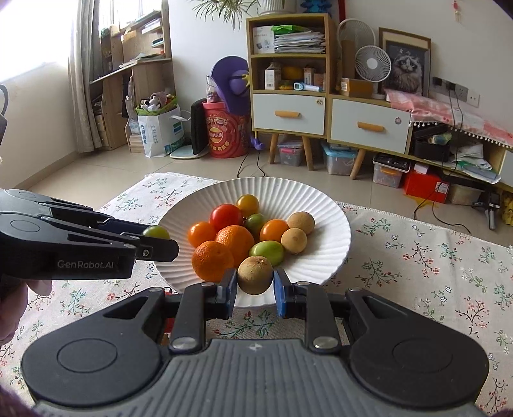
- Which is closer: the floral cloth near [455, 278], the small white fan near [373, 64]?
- The floral cloth
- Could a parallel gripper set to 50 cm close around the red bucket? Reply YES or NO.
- YES
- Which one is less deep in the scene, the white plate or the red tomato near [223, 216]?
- The red tomato
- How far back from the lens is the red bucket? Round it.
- 130 cm
